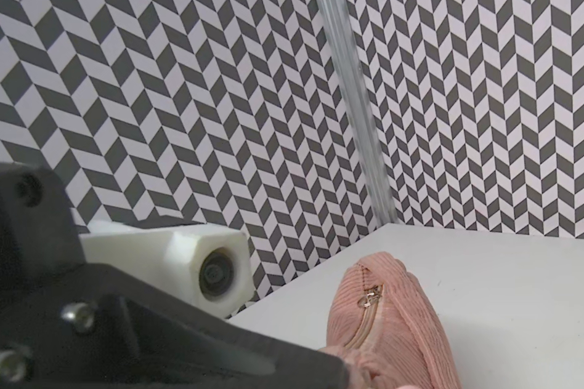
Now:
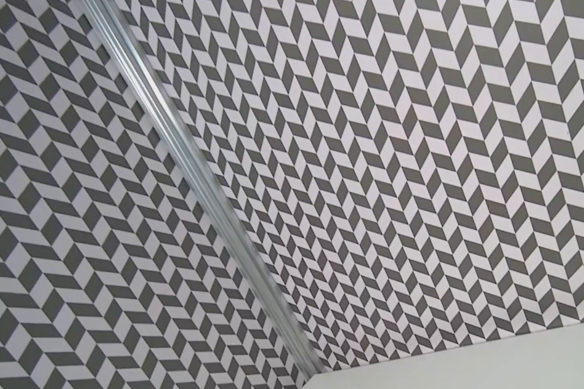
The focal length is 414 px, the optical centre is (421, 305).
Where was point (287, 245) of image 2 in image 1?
[395, 75]
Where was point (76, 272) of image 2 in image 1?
[188, 35]
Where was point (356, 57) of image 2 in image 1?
out of view
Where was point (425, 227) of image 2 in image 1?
[557, 89]
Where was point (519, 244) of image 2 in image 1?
out of view
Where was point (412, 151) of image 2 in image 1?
out of view
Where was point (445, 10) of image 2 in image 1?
out of view
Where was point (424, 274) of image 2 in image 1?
[535, 146]
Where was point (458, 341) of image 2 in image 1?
[544, 231]
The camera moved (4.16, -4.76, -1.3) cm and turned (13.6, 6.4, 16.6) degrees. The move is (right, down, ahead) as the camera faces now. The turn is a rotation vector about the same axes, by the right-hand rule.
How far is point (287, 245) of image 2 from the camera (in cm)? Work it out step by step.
Match in image 1: (395, 75)
Lens distortion: small, but non-square pixels can throw off triangulation
Depth by eye ≈ 70.0 cm
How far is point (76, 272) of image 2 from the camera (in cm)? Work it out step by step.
Match in image 1: (188, 35)
Lens distortion: small, but non-square pixels can throw off triangulation
Depth by eye ≈ 53.3 cm
